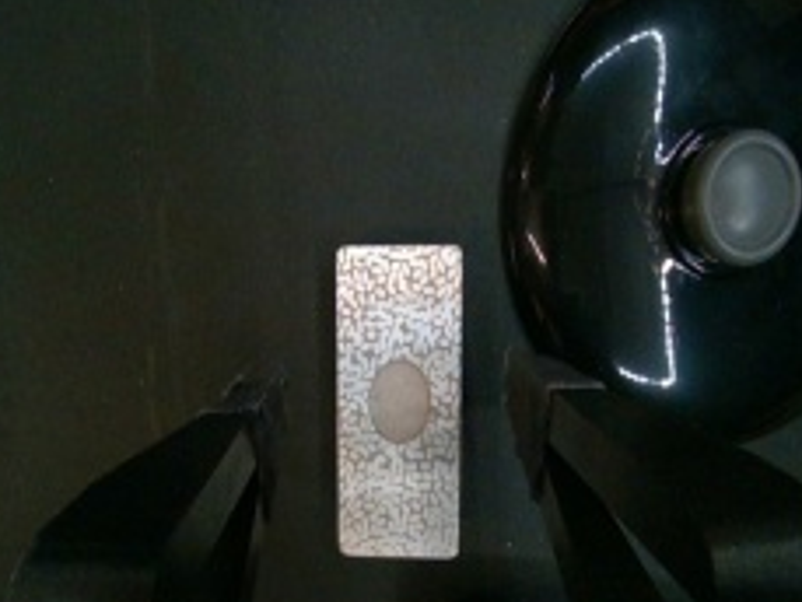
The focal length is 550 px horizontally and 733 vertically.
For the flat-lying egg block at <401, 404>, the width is 3.5 cm.
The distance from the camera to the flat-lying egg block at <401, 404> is 16.8 cm.
